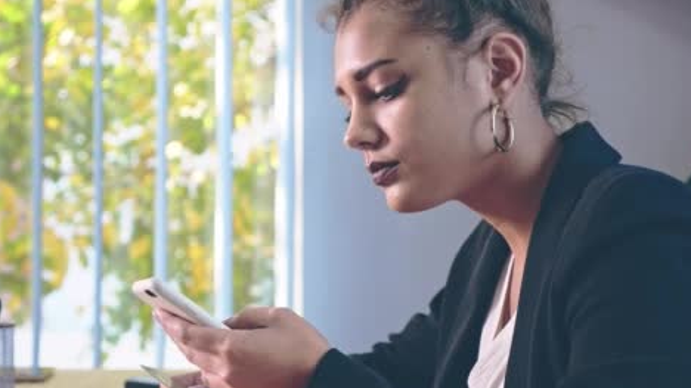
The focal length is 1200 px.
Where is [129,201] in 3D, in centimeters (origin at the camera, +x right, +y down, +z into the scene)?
(-46, 2, 255)

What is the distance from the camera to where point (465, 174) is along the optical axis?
4.04 feet

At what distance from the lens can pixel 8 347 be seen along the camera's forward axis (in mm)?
1644

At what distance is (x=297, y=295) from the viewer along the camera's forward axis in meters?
2.66

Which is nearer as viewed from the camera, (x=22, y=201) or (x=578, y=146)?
(x=578, y=146)

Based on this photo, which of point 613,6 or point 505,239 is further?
point 613,6

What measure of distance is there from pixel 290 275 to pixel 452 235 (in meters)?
0.37

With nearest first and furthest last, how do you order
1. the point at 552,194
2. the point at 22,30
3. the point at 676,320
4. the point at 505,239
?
1. the point at 676,320
2. the point at 552,194
3. the point at 505,239
4. the point at 22,30

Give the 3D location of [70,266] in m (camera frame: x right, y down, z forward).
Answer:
(-0.58, 0.15, 2.52)

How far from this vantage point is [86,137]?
252 cm

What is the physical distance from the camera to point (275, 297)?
8.66 ft

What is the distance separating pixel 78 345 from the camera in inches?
99.4

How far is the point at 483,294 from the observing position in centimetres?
144

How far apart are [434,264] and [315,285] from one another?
27 cm

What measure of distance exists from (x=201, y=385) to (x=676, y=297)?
564 mm

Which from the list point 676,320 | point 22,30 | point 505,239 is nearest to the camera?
point 676,320

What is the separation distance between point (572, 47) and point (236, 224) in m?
0.83

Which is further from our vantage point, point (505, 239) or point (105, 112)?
point (105, 112)

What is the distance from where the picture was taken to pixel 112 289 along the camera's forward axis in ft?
8.37

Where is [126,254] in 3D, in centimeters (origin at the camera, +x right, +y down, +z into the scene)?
(-46, 13, 256)

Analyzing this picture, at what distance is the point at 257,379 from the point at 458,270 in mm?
603

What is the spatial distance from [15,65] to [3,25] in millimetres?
84

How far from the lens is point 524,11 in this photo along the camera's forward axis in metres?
1.31
